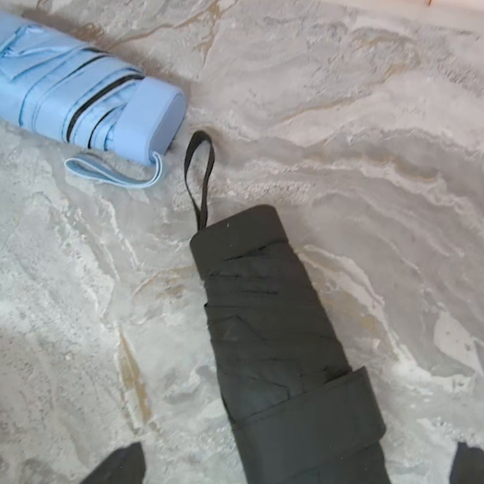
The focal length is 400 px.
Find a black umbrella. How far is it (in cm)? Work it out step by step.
Position in the image: (306, 418)
Edge pixels: (215, 359), (331, 326)
Size in the image = √((331 - 215)² + (359 - 326)²) = 121 px
Actual size ≈ 6.0 cm
Distance = focal length · actual size / size in the image = 400 · 6.0 / 121 = 19.8 cm
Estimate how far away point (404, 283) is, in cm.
24.0
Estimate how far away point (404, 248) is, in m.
0.247
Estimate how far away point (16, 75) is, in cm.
23.5
